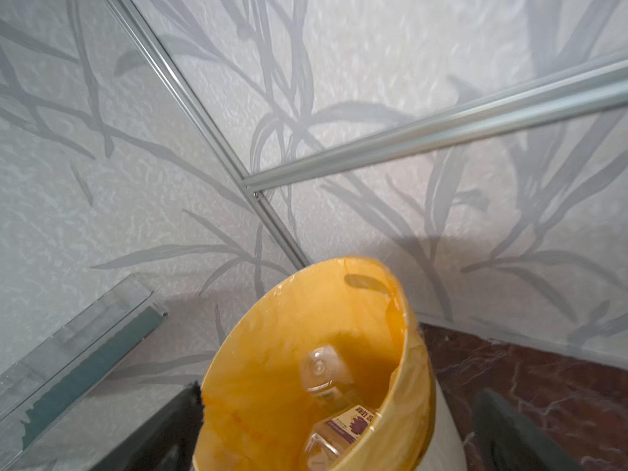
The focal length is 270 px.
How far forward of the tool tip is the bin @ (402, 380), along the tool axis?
approx. 0.085 m
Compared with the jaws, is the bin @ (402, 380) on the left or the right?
right
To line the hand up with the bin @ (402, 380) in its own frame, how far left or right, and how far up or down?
right 0.056 m / down 0.098 m
